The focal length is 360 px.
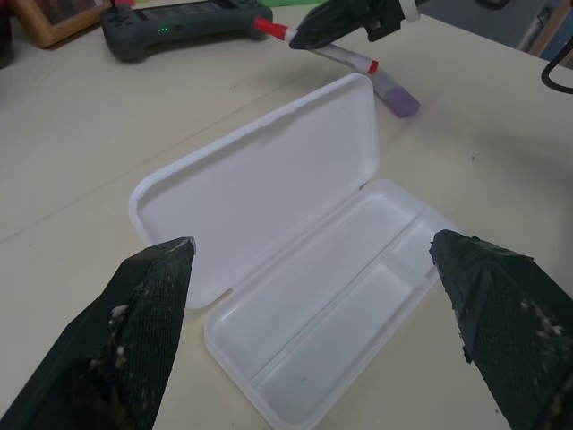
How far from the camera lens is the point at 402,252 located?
0.275m

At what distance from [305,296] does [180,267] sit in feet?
0.541

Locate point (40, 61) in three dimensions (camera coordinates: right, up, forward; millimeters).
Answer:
(-287, 183, 411)

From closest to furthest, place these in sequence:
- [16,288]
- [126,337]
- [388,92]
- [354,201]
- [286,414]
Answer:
1. [126,337]
2. [286,414]
3. [16,288]
4. [354,201]
5. [388,92]

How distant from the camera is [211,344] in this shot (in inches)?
8.61

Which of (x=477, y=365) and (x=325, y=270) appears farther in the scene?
(x=325, y=270)

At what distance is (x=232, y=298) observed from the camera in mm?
239

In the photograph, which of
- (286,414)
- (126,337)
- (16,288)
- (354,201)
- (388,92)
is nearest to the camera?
(126,337)

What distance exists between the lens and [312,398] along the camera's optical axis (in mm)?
207

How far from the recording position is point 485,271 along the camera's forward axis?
0.077 metres

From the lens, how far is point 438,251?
0.331 feet

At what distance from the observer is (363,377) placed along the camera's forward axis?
218 mm

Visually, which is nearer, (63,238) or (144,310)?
(144,310)

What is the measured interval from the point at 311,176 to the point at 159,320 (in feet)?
0.630

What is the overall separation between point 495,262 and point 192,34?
1.527ft

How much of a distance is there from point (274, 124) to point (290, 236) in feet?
0.278

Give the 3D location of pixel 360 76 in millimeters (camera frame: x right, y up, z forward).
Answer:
(53, 101, 252)

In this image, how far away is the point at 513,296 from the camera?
6.8cm

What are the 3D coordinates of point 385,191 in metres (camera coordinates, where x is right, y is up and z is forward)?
(0.088, 0.023, 0.315)

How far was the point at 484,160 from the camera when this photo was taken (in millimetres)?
357

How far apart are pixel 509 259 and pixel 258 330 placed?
17.9 cm

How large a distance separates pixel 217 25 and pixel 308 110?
29.6cm

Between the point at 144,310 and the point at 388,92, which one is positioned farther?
the point at 388,92
